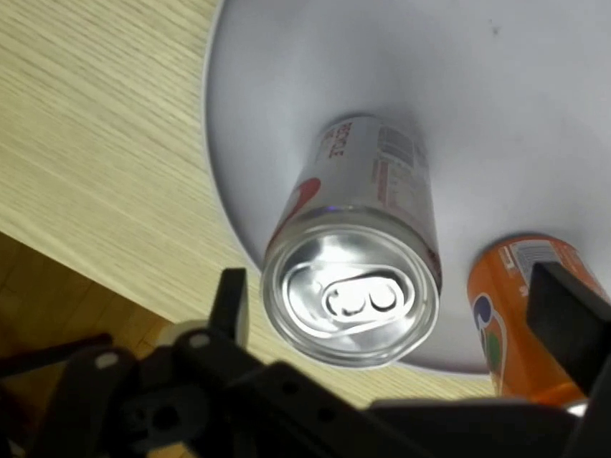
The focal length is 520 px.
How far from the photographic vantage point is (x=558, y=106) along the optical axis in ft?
0.744

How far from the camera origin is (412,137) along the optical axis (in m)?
0.232

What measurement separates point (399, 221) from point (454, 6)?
110 millimetres

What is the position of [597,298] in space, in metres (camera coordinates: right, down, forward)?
(0.073, 0.018, 0.134)

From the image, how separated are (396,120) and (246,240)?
92 mm

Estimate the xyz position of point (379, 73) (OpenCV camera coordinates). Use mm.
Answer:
(32, -67, 227)

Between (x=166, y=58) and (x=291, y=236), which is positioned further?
(x=166, y=58)

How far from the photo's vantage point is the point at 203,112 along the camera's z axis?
0.755 feet

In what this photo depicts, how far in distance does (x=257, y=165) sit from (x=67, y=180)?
105 millimetres

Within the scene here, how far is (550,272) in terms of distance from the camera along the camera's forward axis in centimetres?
14.8

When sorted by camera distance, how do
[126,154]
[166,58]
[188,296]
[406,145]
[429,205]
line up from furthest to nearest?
[188,296]
[126,154]
[166,58]
[406,145]
[429,205]

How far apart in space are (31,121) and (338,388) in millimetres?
227

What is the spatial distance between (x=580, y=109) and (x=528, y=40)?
0.038 meters

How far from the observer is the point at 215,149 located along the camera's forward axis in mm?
241

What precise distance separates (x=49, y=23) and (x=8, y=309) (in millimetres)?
1251

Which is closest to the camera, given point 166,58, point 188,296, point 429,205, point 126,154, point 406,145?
point 429,205

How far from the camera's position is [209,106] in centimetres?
23.2

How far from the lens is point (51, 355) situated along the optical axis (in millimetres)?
1242

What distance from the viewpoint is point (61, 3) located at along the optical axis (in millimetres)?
230

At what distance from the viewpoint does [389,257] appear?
15.1 cm

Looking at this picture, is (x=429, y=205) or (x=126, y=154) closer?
(x=429, y=205)

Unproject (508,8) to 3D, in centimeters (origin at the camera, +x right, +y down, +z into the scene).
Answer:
(8.1, -8.8, 21.1)

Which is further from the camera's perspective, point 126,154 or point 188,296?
point 188,296
